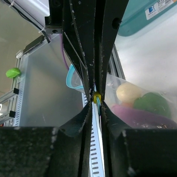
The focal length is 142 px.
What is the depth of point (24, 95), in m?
0.61
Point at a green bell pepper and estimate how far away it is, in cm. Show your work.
Pixel: (155, 104)
Endpoints: (137, 98), (169, 107)
Span in pixels = √((169 − 137)² + (107 − 98)²) = 33 px
Real span ≈ 7.1 cm
Distance = focal length × real span ÷ span in pixels = 142 × 7.1 ÷ 33 = 30.6 cm
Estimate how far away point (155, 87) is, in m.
0.33
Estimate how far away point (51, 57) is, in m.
0.62
